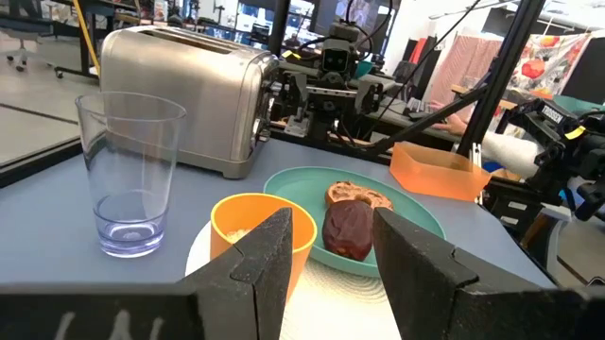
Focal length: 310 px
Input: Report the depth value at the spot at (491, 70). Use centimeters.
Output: 68.9 centimeters.
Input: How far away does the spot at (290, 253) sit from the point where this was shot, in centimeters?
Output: 9.5 centimeters.
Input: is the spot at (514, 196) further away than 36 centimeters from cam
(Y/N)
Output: Y.
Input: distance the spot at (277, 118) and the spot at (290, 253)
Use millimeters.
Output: 686 millimeters.
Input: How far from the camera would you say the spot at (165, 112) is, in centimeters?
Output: 31.3 centimeters.
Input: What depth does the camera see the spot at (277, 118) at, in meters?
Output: 0.759 meters.
